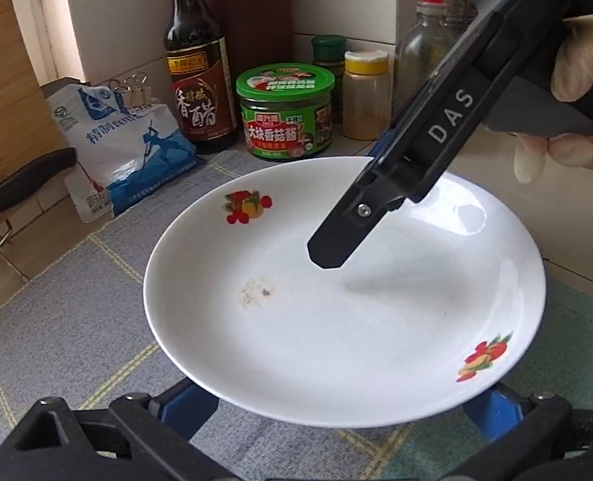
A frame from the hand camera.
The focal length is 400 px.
Is the gap between the camera and the spot at (548, 64) smaller than 0.08 m? -> no
Depth of the spot at (238, 445) from the viewer? -> Close to 0.188 m.
What's the camera depth reading for the spot at (64, 233)? -> 0.364 m from the camera.
What's the distance from my viewpoint to the spot at (297, 218)? -> 0.223 m from the camera.
does the spot at (199, 324) exceed 0.3 m in distance from the camera -> no
The spot at (247, 329) is how far from the camera? -> That's 0.166 m.
What's the distance to the spot at (465, 203) from the camera position? -> 0.188 m, roughly.
